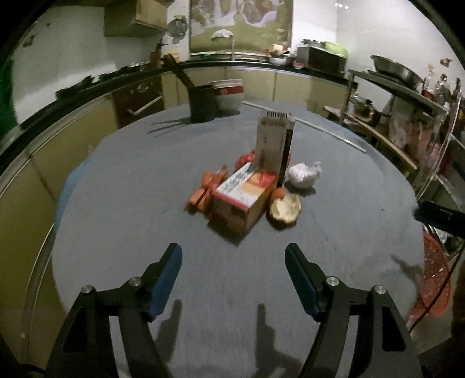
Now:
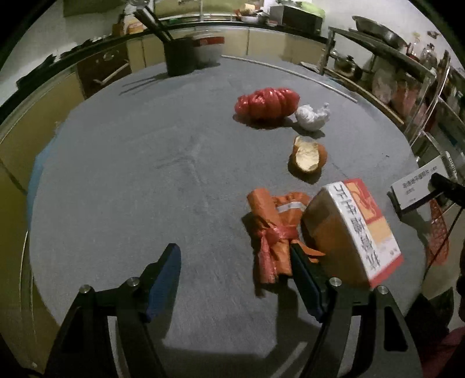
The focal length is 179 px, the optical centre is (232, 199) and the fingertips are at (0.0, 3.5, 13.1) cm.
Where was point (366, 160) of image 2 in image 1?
[354, 214]
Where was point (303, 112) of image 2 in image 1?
[293, 171]
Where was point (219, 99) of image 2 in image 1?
[228, 152]
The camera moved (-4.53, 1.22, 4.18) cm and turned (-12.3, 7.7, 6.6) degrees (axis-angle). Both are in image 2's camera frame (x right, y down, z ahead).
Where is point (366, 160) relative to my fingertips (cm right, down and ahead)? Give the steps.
Match in image 1: (354, 214)
Lens distortion: too large to triangulate
Depth by eye ≈ 20.9 cm
Right of the camera ≈ 20.2 cm
Down from the camera ≈ -5.8 cm
Offset = (right, down, depth) - fingertips = (20.2, -5.8, 20.9) - (0.0, 3.5, 13.1) = (20.2, -9.3, 7.8) cm
Would the fingertips close on that exact spot? no
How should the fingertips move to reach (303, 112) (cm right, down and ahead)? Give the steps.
Match in image 1: (293, 171)
Lens distortion: too large to triangulate
Depth by eye ≈ 20.7 cm
Right of the camera ≈ 9.5 cm
Down from the camera ≈ -11.8 cm
Offset = (right, down, depth) - fingertips = (9.5, -11.8, 20.7) - (0.0, 3.5, 13.1) = (9.5, -15.3, 7.6) cm
Would the fingertips close on that exact spot? no
